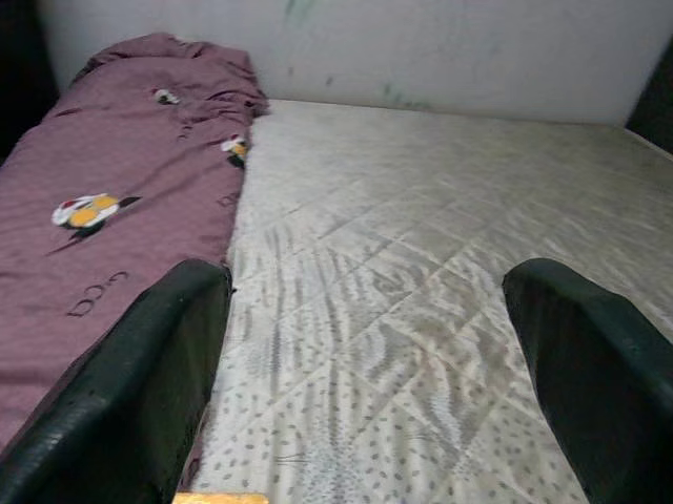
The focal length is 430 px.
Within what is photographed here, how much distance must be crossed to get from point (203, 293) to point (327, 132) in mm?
1068

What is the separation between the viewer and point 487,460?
17.44 inches

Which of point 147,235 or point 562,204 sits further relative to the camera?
point 562,204

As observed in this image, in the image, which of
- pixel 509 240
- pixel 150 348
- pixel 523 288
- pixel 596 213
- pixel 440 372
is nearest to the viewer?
pixel 150 348

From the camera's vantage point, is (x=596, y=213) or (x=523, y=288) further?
(x=596, y=213)

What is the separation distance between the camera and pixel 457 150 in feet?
3.665

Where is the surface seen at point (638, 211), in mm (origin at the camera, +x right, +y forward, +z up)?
(671, 955, 77)

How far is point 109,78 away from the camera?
102.2 centimetres

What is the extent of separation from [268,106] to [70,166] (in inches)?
20.77

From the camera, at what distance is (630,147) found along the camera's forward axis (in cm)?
128.7

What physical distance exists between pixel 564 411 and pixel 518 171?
3.514 feet

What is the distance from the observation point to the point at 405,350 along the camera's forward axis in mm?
552

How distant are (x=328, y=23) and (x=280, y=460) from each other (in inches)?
44.79

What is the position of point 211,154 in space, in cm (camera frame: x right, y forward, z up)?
(-25.7, 87.2, 18.7)

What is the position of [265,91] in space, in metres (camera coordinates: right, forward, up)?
(-0.217, 1.280, 0.463)

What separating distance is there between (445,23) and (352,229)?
0.812 m

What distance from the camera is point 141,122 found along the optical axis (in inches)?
36.45

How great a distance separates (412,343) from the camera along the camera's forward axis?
1.844ft

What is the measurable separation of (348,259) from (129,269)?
321 millimetres

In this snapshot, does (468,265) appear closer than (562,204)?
Yes

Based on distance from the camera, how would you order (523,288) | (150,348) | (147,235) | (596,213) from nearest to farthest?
(150,348) < (523,288) < (147,235) < (596,213)

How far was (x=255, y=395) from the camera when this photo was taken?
47.5 centimetres

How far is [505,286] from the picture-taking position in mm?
107
